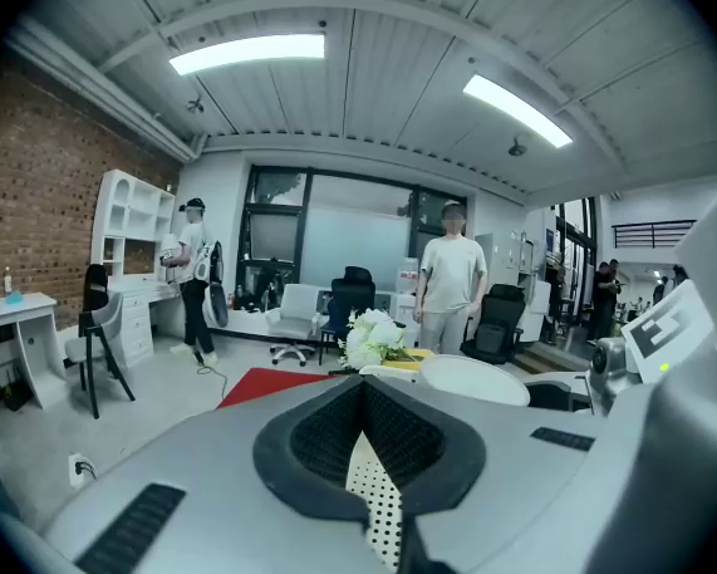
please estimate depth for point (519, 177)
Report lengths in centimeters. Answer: 218.9 cm
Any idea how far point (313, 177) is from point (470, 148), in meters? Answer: 2.252 m
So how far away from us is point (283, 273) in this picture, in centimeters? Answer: 267.3 cm
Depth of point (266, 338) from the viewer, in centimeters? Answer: 240.0 cm
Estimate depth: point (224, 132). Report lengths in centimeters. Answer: 189.7 cm
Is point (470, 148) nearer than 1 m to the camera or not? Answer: no
